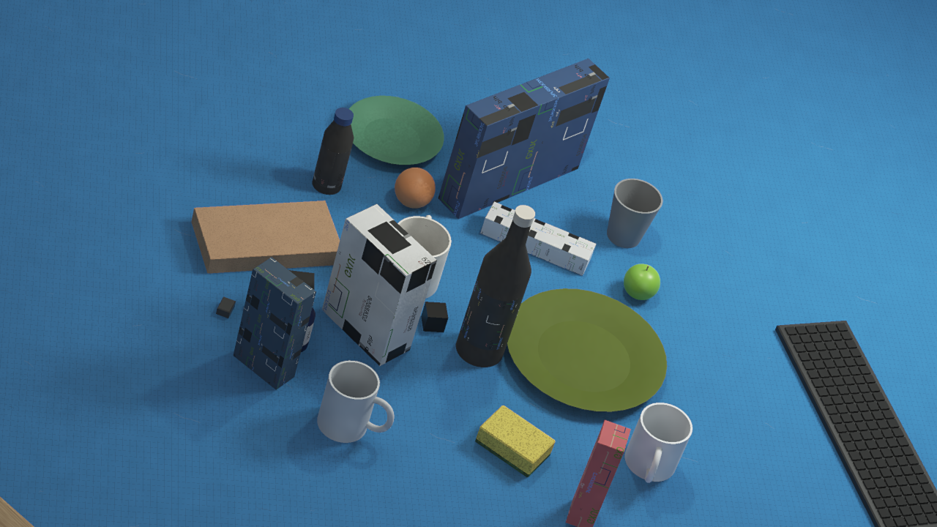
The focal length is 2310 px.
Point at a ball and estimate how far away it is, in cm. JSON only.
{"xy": [414, 187], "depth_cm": 375.7}
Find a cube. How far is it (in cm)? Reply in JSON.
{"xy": [434, 317], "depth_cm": 359.0}
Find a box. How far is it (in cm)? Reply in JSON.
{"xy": [598, 474], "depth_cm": 331.4}
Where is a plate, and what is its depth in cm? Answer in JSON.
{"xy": [395, 130], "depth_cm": 392.5}
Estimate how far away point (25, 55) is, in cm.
385.6
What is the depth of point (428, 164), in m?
3.89
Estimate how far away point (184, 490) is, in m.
3.28
